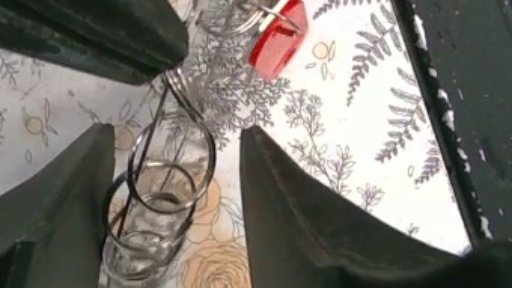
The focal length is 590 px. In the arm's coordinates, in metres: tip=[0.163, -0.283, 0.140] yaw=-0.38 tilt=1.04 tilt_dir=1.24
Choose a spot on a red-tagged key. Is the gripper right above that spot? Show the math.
Red-tagged key: pixel (279, 42)
Going straight down, the gripper lands at: (197, 146)
Error right in the image: about 0.039 m
Error up in the image: about 0.048 m
Image right, in the arm's axes = (cos(yaw), sin(yaw)) = (cos(-0.38), sin(-0.38)) = (0.929, -0.371)
Image up, in the arm's axes = (-sin(yaw), cos(yaw)) = (0.371, 0.929)
Move = error right * image right + error up * image up = 0.039 * (0.929, -0.371) + 0.048 * (0.371, 0.929) = (0.054, 0.030) m
Goal = tip + move = (0.163, -0.283) + (0.054, 0.030) = (0.217, -0.253) m
Length of the move = sqrt(0.054^2 + 0.030^2) = 0.062 m
Lined up (within 0.02 m)? 0.062 >= 0.02, so no
